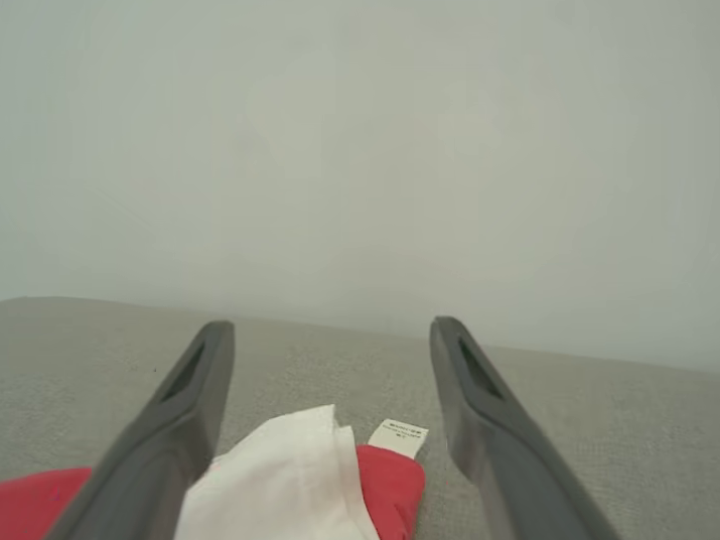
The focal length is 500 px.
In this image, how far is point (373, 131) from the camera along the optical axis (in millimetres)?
536

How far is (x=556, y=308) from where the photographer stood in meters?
0.529

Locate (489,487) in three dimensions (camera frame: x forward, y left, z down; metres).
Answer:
(0.076, -0.021, 0.035)

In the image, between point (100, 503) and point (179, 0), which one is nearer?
point (100, 503)

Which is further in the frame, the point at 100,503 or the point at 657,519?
the point at 657,519

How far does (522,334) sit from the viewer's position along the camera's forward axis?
1.808ft

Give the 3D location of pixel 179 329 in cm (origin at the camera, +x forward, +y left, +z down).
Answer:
(46.6, 17.3, 5.7)

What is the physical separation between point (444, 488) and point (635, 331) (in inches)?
14.10

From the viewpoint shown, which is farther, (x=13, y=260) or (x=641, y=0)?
(x=13, y=260)

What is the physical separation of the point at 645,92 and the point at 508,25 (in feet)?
0.443

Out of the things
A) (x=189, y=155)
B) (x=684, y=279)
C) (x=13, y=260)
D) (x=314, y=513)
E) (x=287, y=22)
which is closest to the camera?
(x=314, y=513)

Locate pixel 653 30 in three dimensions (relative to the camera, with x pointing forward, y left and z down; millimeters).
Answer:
(433, -247, -201)

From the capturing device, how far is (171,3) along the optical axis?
0.568 metres

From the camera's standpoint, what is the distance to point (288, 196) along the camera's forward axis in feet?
1.944

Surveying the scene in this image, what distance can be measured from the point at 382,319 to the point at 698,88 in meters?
0.379

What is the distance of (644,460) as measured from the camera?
260 millimetres

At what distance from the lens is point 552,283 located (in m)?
0.523

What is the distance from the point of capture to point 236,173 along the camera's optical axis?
0.605m

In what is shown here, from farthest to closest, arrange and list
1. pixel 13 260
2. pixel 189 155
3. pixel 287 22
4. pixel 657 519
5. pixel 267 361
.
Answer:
pixel 13 260 → pixel 189 155 → pixel 287 22 → pixel 267 361 → pixel 657 519

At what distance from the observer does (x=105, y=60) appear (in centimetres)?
61.9

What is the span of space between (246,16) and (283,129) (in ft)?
0.389

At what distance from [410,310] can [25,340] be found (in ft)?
1.350

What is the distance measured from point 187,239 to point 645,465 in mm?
578
